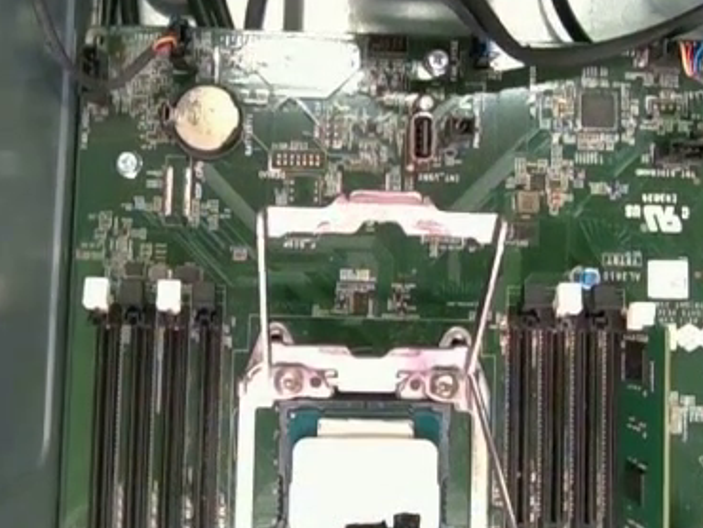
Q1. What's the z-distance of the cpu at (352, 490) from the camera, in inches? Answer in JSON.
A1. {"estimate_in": 8.7}

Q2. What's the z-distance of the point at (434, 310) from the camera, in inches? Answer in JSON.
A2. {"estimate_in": 9.2}

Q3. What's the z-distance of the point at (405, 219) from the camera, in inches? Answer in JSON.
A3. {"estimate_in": 8.9}

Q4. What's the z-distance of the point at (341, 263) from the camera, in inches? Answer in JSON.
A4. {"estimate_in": 9.1}

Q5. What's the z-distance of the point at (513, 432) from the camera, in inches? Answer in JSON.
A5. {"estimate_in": 9.0}

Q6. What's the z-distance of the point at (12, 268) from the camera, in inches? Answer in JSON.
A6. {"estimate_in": 7.6}

